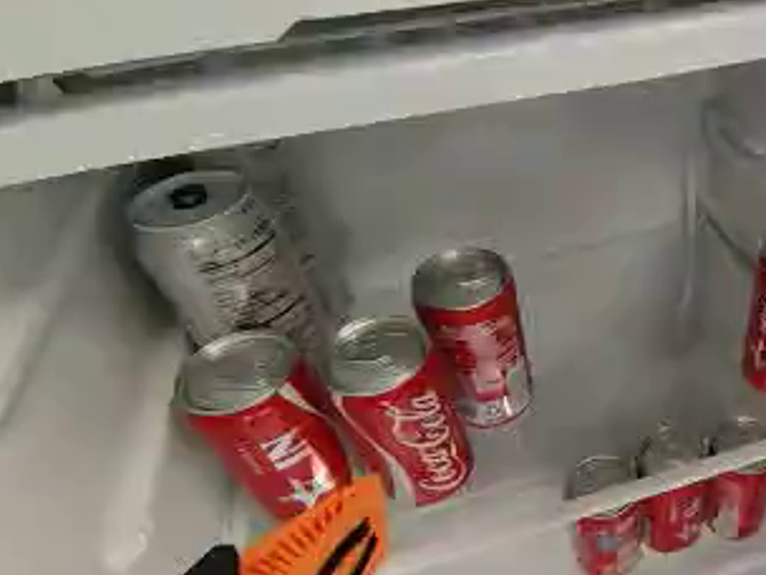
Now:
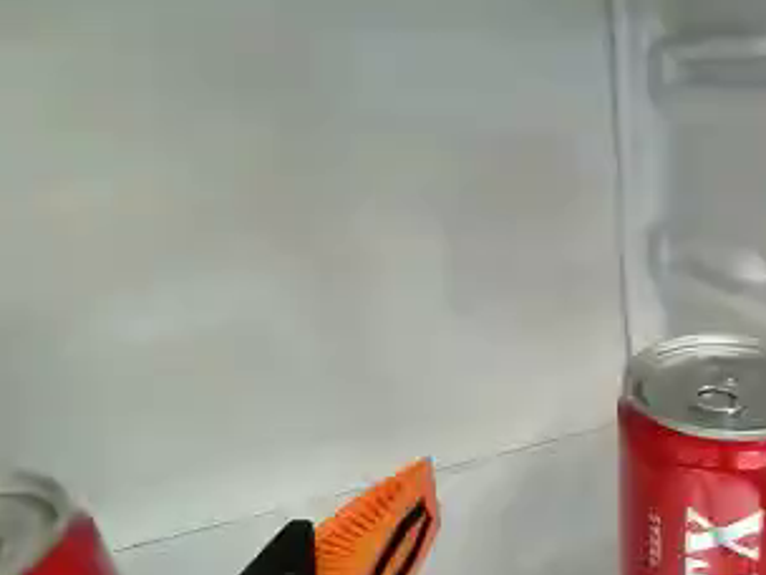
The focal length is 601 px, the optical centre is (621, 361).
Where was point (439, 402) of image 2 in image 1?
[573, 211]
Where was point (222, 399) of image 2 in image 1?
[464, 208]
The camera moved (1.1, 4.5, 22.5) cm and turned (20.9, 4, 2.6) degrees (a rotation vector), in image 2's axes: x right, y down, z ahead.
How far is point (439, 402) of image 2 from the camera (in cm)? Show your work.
Match in image 1: (573, 211)
Lens distortion: small
With the camera's turn undone = (573, 211) rotated by (-20.9, -4, -2.6) degrees = (530, 437)
Parallax in x = 530 - 439 = 91 px
Pixels from centre = 530 - 621 = -91 px
Depth = (focal length * move right - pixels from centre * move ahead) / parallax = (601 * 1.1 - (-91) * 22.5) / 91 = (661.1 - (-2047.5)) / 91 = 2708.6 / 91 = 29.8 cm
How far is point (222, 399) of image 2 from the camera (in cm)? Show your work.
Match in image 1: (464, 208)
Lens distortion: small
With the camera's turn undone = (464, 208) rotated by (-20.9, -4, -2.6) degrees = (420, 438)
Parallax in x = 420 - 222 = 198 px
Pixels from centre = 420 - 621 = -201 px
Depth = (focal length * move right - pixels from centre * move ahead) / parallax = (601 * 1.1 - (-201) * 22.5) / 198 = (661.1 - (-4522.5)) / 198 = 5183.6 / 198 = 26.2 cm
